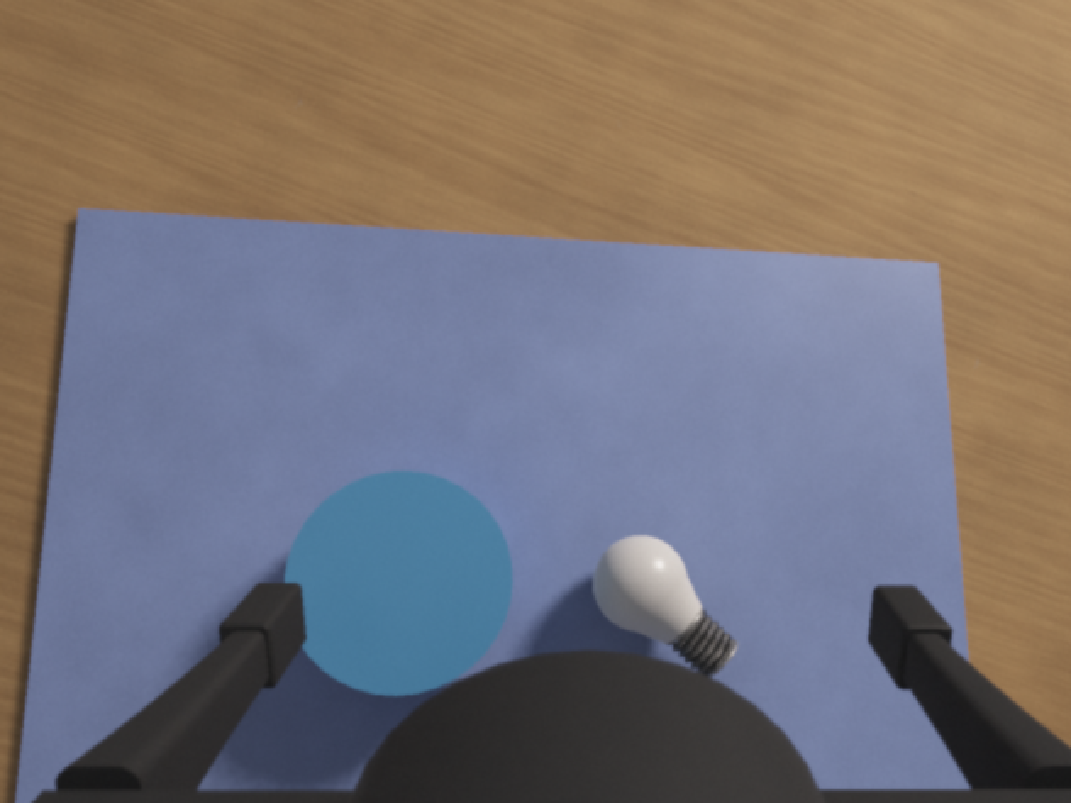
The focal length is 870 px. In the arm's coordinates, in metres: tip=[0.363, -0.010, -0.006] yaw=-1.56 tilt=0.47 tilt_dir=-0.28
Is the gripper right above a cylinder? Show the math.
Cylinder: at (400, 581)
Spot straight below the gripper: (549, 611)
Offset right in the picture ≈ -0.038 m
Offset up in the picture ≈ 0.006 m
Picture right, in the arm's axes = (cos(yaw), sin(yaw)) = (cos(-1.56), sin(-1.56)) = (0.011, -1.000)
Picture up, in the arm's axes = (-sin(yaw), cos(yaw)) = (1.000, 0.011)
Move = offset right × picture right + offset up × picture up = -0.038 × (0.011, -1.000) + 0.006 × (1.000, 0.011) = (0.006, 0.038) m
Goal = tip + move = (0.363, -0.010) + (0.006, 0.038) = (0.369, 0.028) m
Length of the move = √(0.006² + 0.038²) = 0.038 m
Lined up (within 0.02 m)? 0.038 ≥ 0.02, so no
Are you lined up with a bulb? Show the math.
Bulb: at (660, 602)
Spot straight below the gripper: (549, 611)
Offset right in the picture ≈ 0.026 m
Offset up in the picture ≈ 0.003 m
Picture right, in the arm's axes = (cos(yaw), sin(yaw)) = (cos(-1.56), sin(-1.56)) = (0.011, -1.000)
Picture up, in the arm's axes = (-sin(yaw), cos(yaw)) = (1.000, 0.011)
Move = offset right × picture right + offset up × picture up = 0.026 × (0.011, -1.000) + 0.003 × (1.000, 0.011) = (0.003, -0.026) m
Goal = tip + move = (0.363, -0.010) + (0.003, -0.026) = (0.366, -0.036) m
Length of the move = √(0.003² + (-0.026)²) = 0.026 m
Lined up (within 0.02 m)? 0.026 ≥ 0.02, so no
